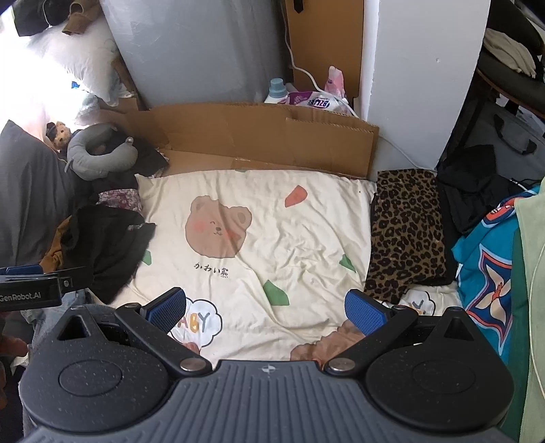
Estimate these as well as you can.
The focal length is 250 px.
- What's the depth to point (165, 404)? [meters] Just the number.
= 0.041
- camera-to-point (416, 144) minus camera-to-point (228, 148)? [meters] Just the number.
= -0.243
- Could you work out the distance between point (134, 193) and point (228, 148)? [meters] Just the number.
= 0.346
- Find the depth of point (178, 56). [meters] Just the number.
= 0.560
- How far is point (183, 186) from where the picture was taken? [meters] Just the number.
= 0.761
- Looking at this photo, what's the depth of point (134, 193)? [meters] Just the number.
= 0.725
